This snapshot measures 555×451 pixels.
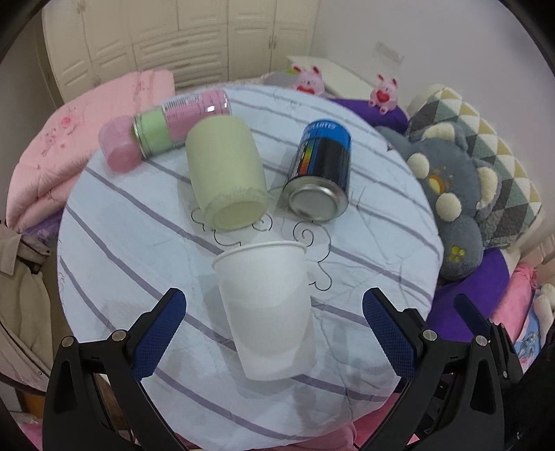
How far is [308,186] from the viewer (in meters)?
0.182

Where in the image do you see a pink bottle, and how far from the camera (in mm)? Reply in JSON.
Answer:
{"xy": [180, 118], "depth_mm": 226}

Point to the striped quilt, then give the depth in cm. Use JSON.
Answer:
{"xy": [139, 250], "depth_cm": 18.8}

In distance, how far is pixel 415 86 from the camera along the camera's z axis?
76.8cm

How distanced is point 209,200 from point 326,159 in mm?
112

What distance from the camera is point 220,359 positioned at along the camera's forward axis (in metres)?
0.146

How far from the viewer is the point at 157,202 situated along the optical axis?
0.220 meters

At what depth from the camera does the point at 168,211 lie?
21.6 centimetres

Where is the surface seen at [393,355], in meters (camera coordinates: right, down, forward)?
(0.050, 0.053, 0.067)

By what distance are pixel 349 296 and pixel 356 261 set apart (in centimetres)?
3.7

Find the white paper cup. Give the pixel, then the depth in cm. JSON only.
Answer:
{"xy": [267, 312], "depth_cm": 11.9}

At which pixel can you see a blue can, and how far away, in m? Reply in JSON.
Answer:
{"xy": [319, 170], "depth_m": 0.181}

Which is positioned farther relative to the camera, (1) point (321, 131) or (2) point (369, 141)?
(2) point (369, 141)

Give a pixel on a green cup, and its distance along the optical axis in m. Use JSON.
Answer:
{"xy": [225, 173], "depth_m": 0.172}

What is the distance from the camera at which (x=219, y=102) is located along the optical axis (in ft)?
0.789

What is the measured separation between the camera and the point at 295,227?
0.711 feet

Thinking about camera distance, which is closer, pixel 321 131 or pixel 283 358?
pixel 283 358

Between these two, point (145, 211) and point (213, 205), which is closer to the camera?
point (213, 205)

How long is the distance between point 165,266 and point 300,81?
61.9cm

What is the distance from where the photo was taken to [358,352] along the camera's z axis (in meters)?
0.154

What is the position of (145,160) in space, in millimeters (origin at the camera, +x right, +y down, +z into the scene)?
(-179, -95, 252)

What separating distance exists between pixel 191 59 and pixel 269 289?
1.930 meters
